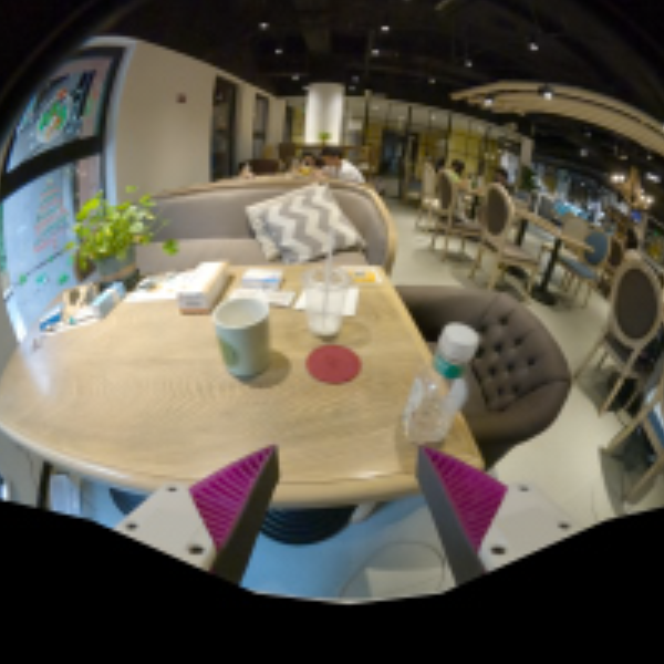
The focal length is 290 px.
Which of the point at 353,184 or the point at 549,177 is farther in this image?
the point at 549,177

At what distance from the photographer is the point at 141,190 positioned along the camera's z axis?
5.701 ft

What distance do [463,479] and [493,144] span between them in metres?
7.376

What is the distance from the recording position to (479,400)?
30.28 inches

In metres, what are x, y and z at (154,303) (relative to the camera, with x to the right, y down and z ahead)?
(-0.432, -0.071, 0.607)

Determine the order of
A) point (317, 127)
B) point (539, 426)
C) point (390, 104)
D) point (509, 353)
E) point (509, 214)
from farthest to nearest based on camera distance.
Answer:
point (390, 104)
point (317, 127)
point (509, 214)
point (509, 353)
point (539, 426)

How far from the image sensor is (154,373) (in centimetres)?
42.7

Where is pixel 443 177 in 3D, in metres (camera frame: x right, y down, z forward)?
(1.131, -1.625, 2.558)

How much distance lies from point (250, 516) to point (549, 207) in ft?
22.994

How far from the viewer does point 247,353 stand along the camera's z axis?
1.344ft

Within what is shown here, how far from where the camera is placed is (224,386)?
16.50 inches

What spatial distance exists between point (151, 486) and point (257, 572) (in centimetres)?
72.2

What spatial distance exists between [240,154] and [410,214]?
10.073 feet

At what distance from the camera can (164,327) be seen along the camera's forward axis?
533 mm

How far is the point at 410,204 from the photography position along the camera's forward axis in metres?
5.383

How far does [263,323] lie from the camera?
408 millimetres

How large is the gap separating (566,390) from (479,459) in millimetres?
397

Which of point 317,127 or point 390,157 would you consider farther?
point 390,157

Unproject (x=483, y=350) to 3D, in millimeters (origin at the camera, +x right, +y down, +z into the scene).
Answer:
(487, 56, 851)

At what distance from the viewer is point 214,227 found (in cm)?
150.8

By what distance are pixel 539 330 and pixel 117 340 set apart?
1051mm

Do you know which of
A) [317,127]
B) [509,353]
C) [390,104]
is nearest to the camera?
[509,353]

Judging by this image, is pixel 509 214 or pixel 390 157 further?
pixel 390 157
